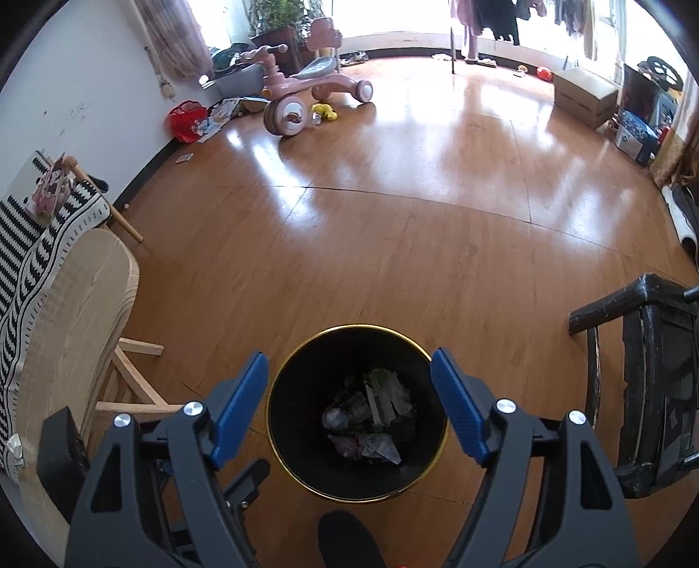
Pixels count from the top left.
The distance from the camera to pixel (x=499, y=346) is 21.6in.
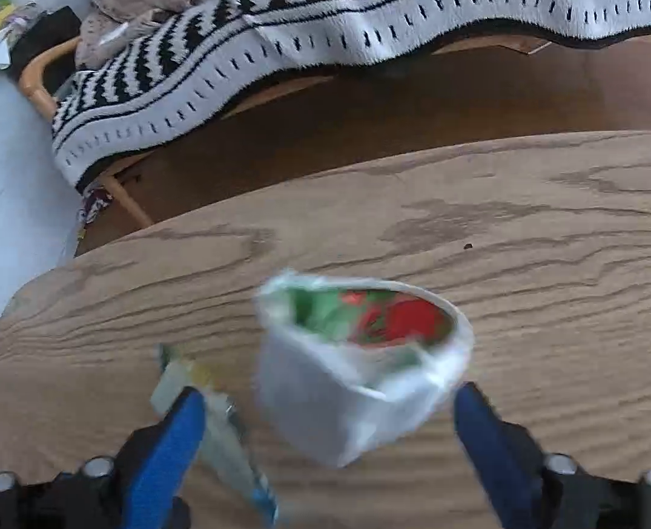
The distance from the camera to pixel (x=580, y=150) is 6.5in.
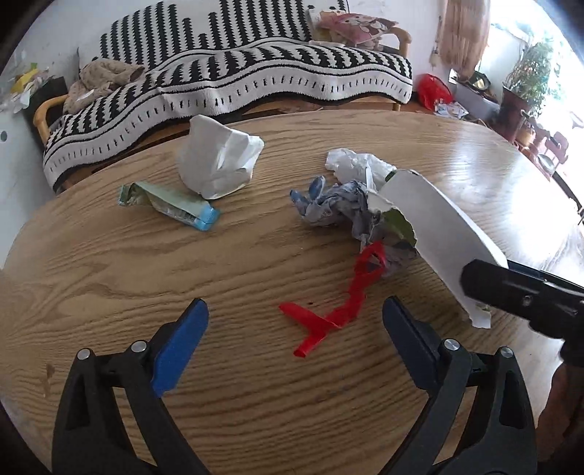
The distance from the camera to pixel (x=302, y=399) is 3.7in.
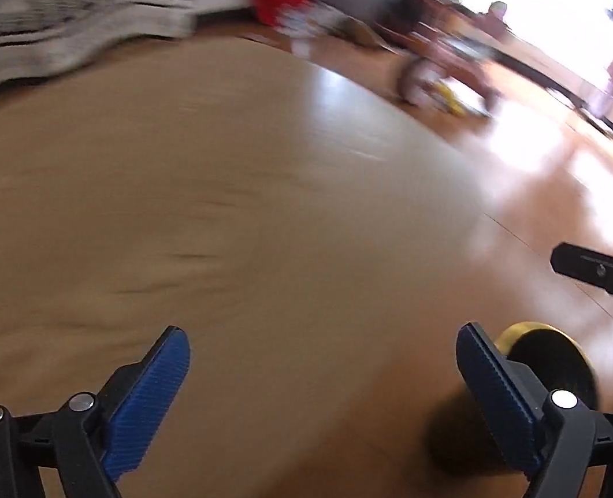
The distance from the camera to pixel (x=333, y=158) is 13.1in.
